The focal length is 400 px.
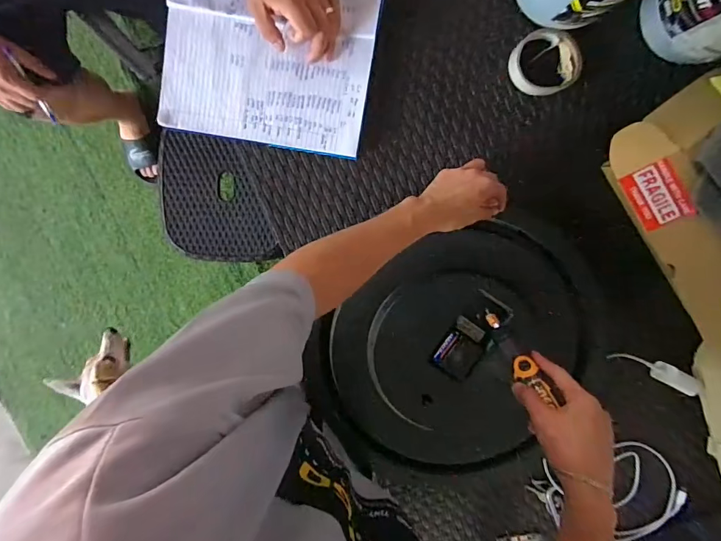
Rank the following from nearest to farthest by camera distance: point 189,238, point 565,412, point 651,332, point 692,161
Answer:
1. point 565,412
2. point 692,161
3. point 651,332
4. point 189,238

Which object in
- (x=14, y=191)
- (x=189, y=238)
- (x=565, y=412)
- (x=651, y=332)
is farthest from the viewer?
(x=14, y=191)

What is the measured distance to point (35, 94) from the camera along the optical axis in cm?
66.3

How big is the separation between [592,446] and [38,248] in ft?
4.879

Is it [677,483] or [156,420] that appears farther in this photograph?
[677,483]

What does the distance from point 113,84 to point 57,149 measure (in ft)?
0.856

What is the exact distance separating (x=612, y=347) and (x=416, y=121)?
0.483m

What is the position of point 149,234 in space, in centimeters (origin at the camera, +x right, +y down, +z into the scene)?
(-66.8, -11.7, 122.7)

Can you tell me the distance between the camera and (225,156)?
81.1 cm

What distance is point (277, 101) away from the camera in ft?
1.798

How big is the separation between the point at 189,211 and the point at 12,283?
0.843 m

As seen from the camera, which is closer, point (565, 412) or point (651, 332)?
point (565, 412)

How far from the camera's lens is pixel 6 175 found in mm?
1160

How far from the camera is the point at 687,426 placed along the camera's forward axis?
64.1 cm

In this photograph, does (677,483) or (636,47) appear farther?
(677,483)

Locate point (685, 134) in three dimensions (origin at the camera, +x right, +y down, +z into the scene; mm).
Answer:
(366, -156, 469)

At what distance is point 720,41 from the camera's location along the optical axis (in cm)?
48.6

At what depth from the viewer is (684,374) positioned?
24.62 inches

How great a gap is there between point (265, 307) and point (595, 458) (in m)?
0.340

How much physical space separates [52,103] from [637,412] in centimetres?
122.4

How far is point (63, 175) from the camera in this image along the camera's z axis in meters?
1.180

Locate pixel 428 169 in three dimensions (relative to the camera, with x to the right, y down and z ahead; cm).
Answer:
(9.7, -15.1, 59.3)

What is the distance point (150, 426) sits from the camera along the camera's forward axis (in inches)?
7.16
